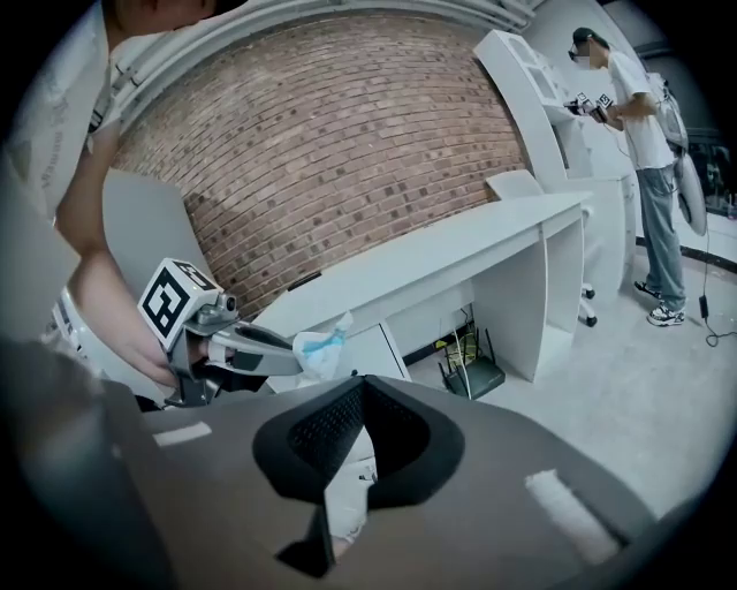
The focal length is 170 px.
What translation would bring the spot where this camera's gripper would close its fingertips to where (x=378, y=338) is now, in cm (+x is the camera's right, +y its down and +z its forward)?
(3.2, 4.6, 26.2)

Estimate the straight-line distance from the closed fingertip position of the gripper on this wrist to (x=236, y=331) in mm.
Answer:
153

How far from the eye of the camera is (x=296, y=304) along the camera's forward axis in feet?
1.425

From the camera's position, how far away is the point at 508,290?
570 mm

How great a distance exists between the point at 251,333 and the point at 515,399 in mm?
973

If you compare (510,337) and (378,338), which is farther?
(510,337)

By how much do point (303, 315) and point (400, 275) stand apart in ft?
0.665

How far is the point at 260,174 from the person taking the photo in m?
0.674

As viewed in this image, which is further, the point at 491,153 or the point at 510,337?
the point at 491,153

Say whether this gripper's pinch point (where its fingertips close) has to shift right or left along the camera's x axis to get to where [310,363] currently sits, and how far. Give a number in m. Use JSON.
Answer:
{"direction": "left", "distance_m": 0.046}

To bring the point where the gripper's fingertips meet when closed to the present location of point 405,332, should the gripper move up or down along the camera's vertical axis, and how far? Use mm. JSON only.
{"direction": "down", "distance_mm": 149}

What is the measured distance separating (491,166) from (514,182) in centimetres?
17.6

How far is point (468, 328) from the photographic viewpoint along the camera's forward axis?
39.28 inches

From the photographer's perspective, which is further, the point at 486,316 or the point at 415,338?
the point at 415,338

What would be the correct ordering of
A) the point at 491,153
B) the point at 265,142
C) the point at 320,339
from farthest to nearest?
the point at 491,153 → the point at 265,142 → the point at 320,339

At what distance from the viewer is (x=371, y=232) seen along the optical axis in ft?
2.739

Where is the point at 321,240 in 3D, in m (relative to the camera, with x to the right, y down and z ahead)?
(-0.217, -0.253, 0.812)

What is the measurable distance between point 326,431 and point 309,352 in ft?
0.302

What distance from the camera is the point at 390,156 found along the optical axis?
0.738 m

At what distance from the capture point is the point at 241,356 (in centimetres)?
14.5

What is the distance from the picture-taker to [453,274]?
35.7cm

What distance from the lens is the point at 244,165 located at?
2.115 feet

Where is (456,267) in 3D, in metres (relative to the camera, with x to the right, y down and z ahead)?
(0.196, -0.053, 0.353)

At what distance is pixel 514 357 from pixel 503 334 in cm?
12.8

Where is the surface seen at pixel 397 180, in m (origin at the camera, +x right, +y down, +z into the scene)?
(0.157, -0.562, 0.779)

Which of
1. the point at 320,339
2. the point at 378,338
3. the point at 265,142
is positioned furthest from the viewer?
the point at 265,142

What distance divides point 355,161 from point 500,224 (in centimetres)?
70.7
